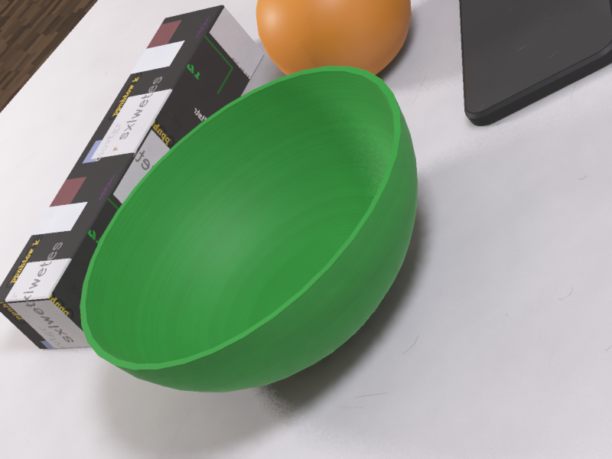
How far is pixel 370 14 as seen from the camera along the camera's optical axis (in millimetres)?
869

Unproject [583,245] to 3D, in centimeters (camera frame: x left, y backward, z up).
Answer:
(-10.8, -73.0, -0.6)

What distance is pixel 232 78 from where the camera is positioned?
3.194 ft

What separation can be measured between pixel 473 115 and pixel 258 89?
0.097m

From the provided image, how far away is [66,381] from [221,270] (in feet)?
0.338

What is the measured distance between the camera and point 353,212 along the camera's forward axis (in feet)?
2.724

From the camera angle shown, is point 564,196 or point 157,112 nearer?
point 564,196

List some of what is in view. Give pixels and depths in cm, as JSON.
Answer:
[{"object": "bowl", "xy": [258, 236], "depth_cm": 85.2}]

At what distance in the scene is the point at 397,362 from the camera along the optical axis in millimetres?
751

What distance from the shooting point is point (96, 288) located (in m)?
0.818

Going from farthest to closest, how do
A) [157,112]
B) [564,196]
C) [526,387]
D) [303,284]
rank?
[157,112] > [303,284] > [564,196] > [526,387]

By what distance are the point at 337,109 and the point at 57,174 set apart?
268mm

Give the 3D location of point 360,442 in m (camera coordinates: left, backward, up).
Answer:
(-0.021, -0.731, -0.083)

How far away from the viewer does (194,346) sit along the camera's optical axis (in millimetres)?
818

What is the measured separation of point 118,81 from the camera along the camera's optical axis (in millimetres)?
1077

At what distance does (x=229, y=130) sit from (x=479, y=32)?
0.124 m

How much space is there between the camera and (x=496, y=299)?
2.429 feet

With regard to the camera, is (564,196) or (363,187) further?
(363,187)
